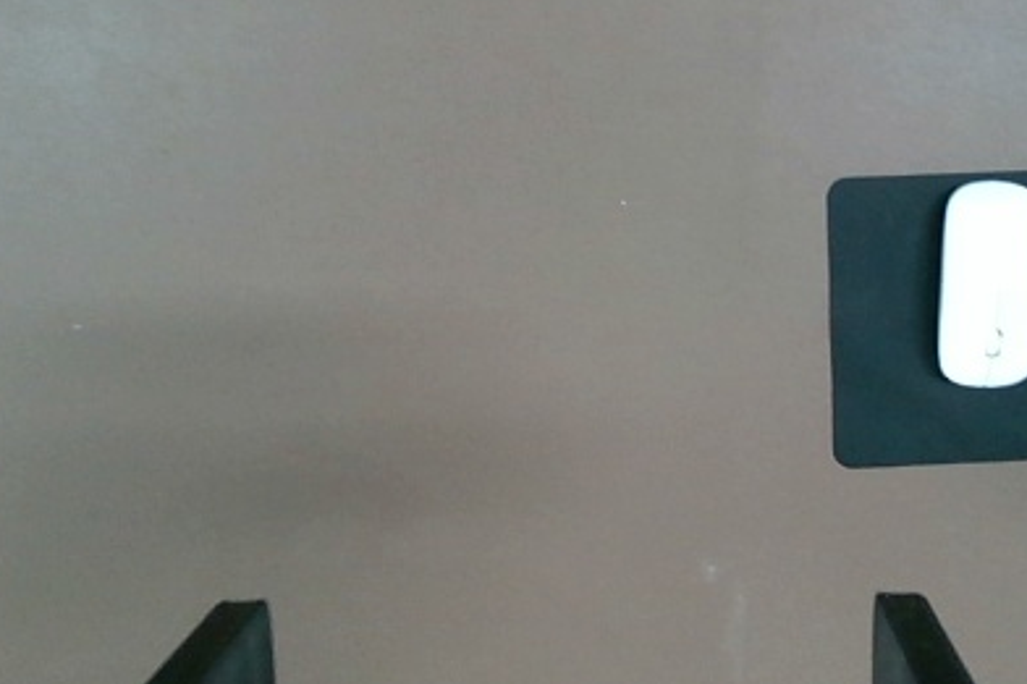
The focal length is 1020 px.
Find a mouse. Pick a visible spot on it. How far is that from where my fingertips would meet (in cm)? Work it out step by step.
Where the fingertips would meet: at (578, 615), depth: about 16.4 cm
Mouse: at (996, 231), depth: about 54.7 cm
Forward = object depth - fingertip depth = 54.7 - 16.4 = 38.3 cm
Right of the fingertips: about 20.2 cm
Down from the fingertips: about -6.2 cm
Distance = sqrt(forward^2 + right^2 + down^2) = sqrt(38.3^2 + 20.2^2 + (-6.2)^2) = 43.7 cm
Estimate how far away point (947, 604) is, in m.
0.57
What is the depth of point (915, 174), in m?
0.56
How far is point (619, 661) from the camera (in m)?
0.57
